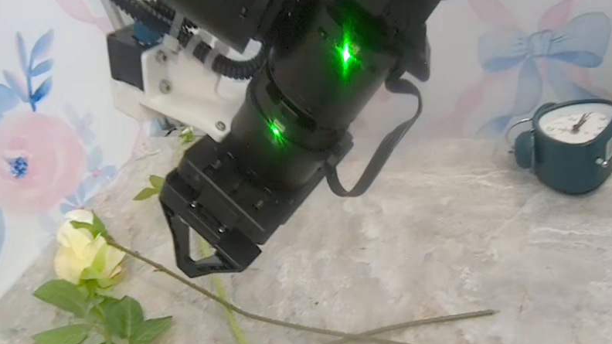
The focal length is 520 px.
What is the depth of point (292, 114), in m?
0.26
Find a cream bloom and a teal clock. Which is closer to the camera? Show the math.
Cream bloom: pixel (89, 259), depth ~ 55.8 cm
Teal clock: pixel (568, 143), depth ~ 49.8 cm
Compare the depths: 49.8 < 55.8
Closer: teal clock
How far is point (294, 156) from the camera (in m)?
0.28
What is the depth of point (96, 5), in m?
0.72
